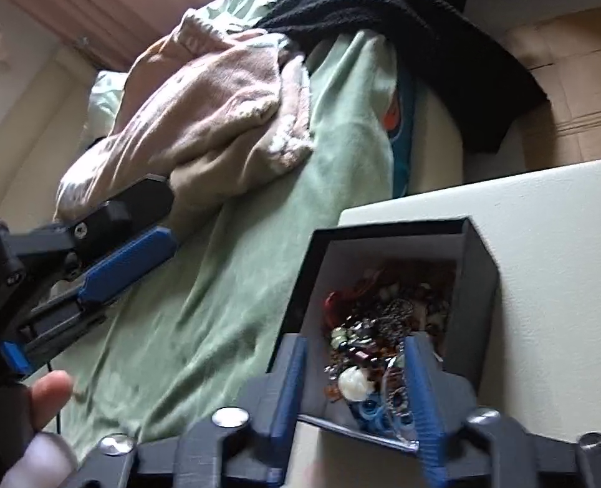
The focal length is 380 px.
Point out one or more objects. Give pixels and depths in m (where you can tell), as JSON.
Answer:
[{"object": "pale table", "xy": [596, 224], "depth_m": 0.171}, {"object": "box", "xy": [478, 293], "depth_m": 0.176}, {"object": "green bedspread", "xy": [235, 268], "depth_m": 0.394}, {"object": "thin clear hoop", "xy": [397, 399]}]

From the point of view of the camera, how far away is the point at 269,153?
402mm

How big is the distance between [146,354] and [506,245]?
1.367ft

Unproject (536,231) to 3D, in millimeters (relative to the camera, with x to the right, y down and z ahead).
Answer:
(140, -8, 199)

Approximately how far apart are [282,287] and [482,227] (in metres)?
0.17

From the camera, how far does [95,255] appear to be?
5.01 inches

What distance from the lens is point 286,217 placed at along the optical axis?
38.0cm

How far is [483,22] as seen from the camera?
1.02m

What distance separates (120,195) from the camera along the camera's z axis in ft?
0.44

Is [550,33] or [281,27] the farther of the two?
[550,33]

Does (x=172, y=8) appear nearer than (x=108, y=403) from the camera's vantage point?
No

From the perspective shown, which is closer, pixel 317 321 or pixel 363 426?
pixel 363 426

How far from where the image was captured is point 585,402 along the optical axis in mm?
137

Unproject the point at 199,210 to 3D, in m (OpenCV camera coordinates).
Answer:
(-0.121, -0.040, 0.450)

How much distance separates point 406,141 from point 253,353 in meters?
0.40

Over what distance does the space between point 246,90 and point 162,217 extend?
1.201 ft

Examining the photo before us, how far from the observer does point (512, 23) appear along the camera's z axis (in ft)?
3.04

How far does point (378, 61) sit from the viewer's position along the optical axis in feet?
1.60
